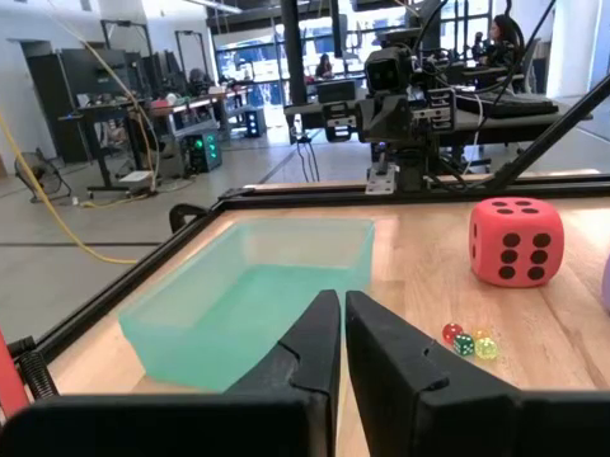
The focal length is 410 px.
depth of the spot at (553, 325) approx. 386 mm
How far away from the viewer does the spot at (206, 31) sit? approx. 5147 mm
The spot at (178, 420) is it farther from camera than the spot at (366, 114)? no
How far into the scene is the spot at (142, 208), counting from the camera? approx. 3826 mm
